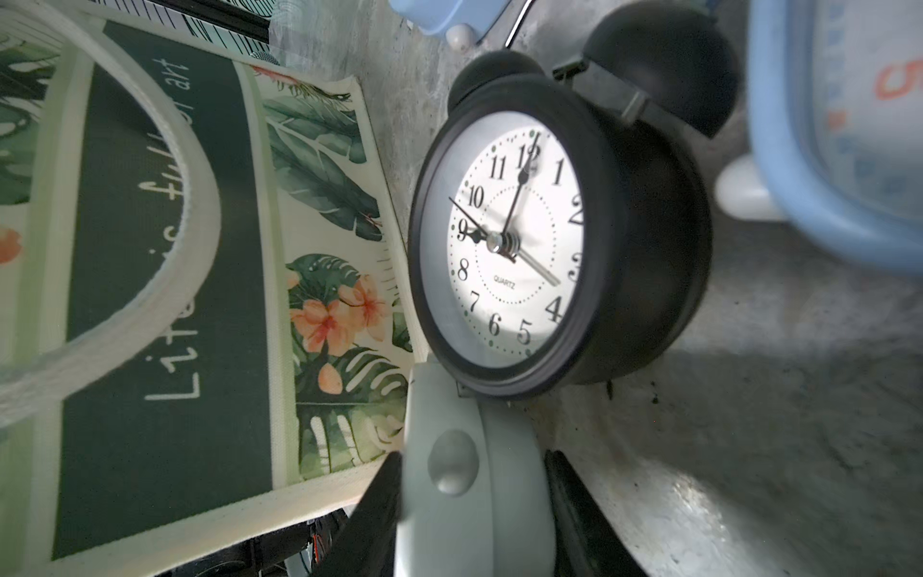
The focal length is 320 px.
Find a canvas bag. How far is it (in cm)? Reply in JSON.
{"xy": [158, 467], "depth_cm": 11.8}
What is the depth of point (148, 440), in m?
0.119
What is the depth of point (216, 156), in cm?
17.1
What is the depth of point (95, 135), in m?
0.139
